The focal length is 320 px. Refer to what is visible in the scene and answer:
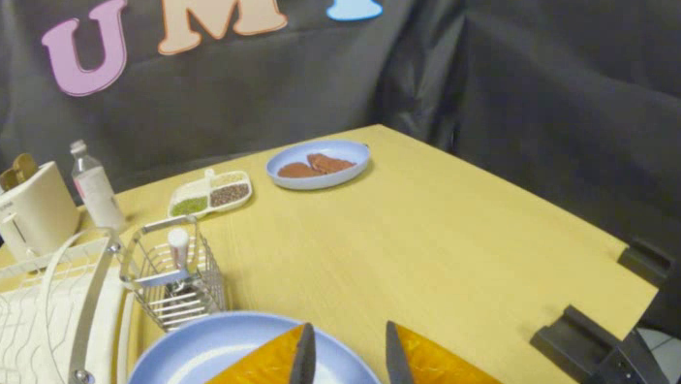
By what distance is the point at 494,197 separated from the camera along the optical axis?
46.6cm

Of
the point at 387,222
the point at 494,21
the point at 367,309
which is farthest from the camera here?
the point at 494,21

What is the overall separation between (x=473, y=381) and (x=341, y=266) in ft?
1.00

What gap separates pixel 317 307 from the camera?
324 millimetres

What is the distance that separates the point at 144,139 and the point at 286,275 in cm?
68.7

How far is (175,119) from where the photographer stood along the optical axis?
773mm

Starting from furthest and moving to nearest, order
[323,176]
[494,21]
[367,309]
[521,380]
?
1. [494,21]
2. [323,176]
3. [367,309]
4. [521,380]

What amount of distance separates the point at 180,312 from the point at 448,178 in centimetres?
46.5

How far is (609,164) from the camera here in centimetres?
61.8

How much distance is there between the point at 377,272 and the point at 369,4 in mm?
869

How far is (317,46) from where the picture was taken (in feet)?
2.65

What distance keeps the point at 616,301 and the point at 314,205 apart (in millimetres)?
470

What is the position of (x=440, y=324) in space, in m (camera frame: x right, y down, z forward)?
(0.099, 0.152, 0.282)

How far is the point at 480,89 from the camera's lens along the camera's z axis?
93.1 centimetres

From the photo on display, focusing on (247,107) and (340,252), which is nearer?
(340,252)

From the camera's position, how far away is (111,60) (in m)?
0.62

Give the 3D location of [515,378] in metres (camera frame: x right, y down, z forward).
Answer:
(0.155, 0.191, 0.203)

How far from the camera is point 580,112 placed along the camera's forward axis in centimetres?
66.0

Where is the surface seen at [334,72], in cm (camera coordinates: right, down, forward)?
(-2.0, -39.6, 85.5)

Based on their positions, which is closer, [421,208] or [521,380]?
[521,380]

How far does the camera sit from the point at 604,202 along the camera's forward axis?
2.130 ft

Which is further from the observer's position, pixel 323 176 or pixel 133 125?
pixel 133 125

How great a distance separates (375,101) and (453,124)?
1.023 feet
